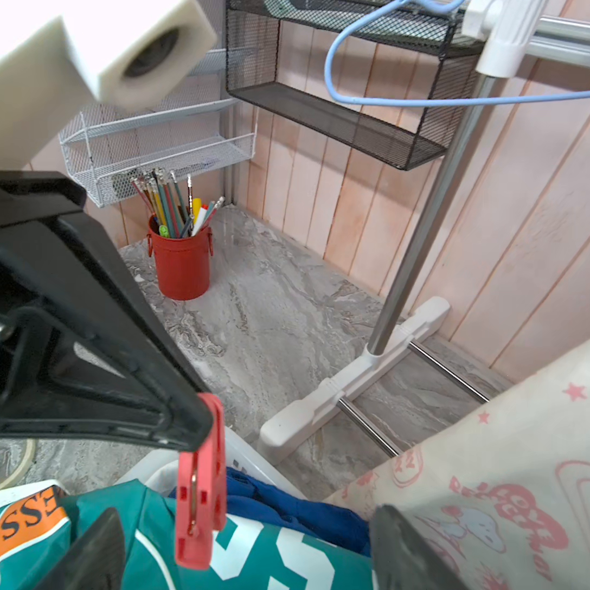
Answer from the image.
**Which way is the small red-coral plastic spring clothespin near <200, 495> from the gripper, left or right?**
left

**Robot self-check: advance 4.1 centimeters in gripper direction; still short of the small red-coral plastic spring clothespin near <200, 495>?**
no

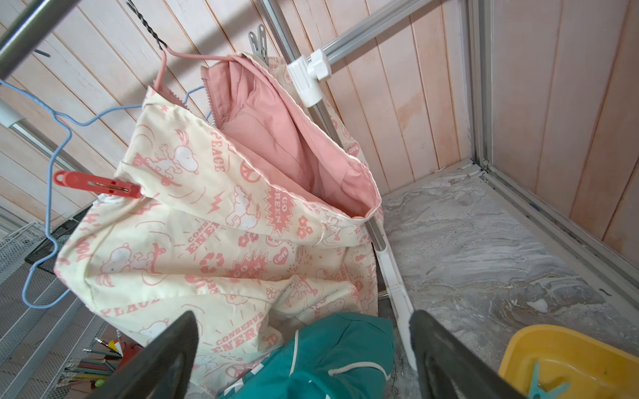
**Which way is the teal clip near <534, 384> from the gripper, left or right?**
right

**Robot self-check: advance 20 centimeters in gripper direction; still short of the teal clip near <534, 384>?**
no

